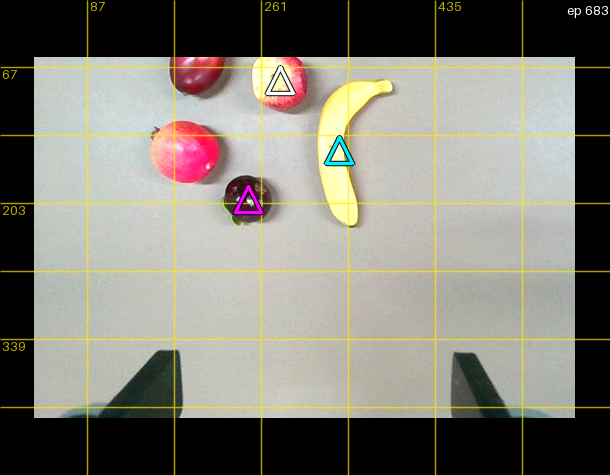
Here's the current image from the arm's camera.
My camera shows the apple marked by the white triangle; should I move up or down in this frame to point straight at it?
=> I'd say up.
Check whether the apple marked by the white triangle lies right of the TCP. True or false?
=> False.
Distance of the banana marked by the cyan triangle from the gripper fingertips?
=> About 43.3 cm from the banana marked by the cyan triangle.
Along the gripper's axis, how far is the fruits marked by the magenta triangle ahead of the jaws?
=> Around 41.4 cm to go.
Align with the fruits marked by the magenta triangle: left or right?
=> The fruits marked by the magenta triangle? left.
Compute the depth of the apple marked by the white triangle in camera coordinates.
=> 54.7 cm or so.
